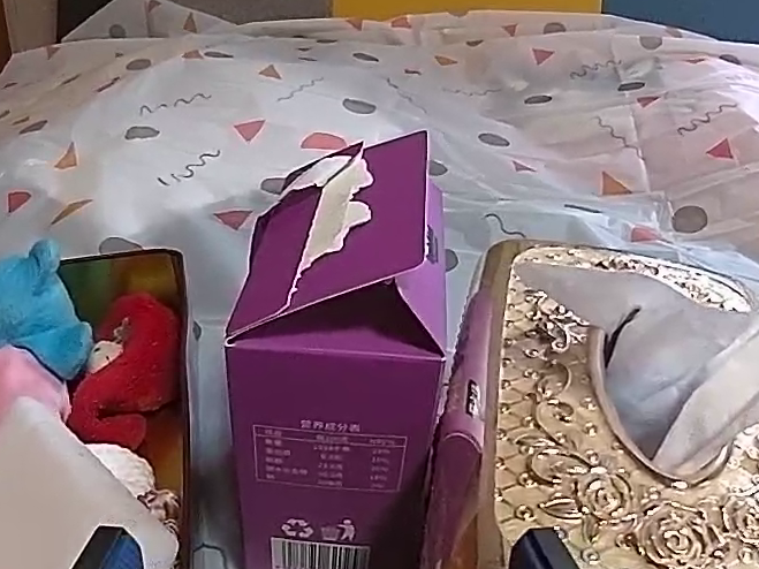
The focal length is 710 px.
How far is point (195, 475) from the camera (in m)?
0.301
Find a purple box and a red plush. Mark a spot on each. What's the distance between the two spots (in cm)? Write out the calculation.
Purple box: at (336, 346), depth ≈ 18.5 cm
Red plush: at (112, 403), depth ≈ 29.6 cm
Gap in the image plane ≈ 9.8 cm
Depth gap = 29.6 − 18.5 = 11.1 cm
Straight-line distance = √(gap in the image plane² + depth gap²) = √(9.8² + 11.1²) = 14.8 cm
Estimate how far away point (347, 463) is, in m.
0.209
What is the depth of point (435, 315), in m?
0.186
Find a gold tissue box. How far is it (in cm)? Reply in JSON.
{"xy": [733, 563], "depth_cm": 14.3}
